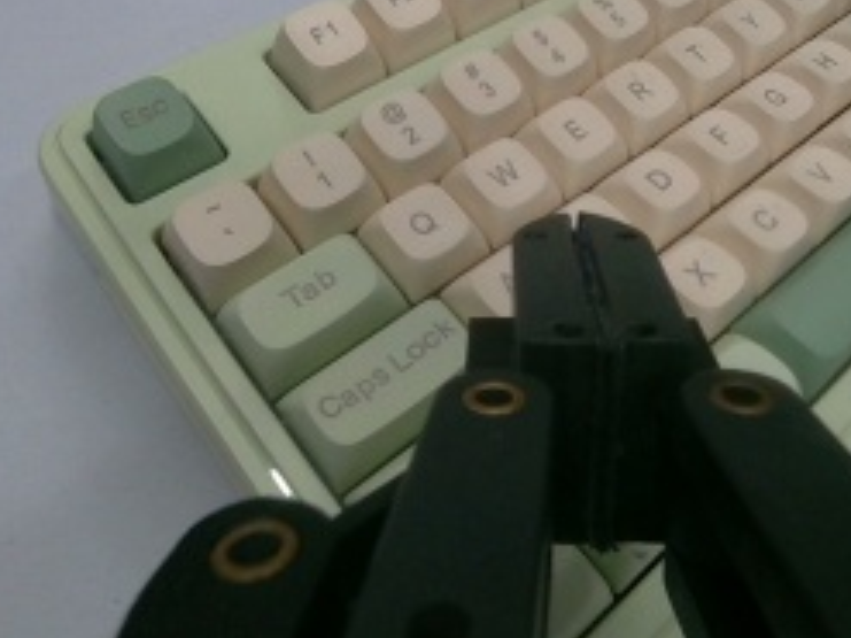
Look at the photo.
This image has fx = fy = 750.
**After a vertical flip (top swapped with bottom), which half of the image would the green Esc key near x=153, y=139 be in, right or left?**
left

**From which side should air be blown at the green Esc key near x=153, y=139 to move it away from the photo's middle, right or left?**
right

